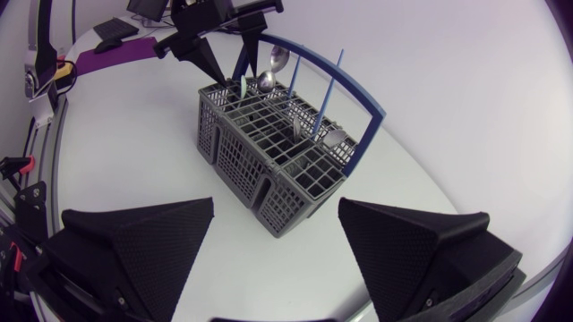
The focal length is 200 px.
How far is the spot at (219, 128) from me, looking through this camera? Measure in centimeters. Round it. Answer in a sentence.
Relative to the camera, the spot at (219, 128) sits at a depth of 26 cm.
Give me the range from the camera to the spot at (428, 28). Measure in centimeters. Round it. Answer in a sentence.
Seen from the camera, the spot at (428, 28) lies at a depth of 42 cm.
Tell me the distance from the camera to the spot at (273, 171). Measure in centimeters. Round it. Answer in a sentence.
The camera sees the spot at (273, 171) at a depth of 21 cm.
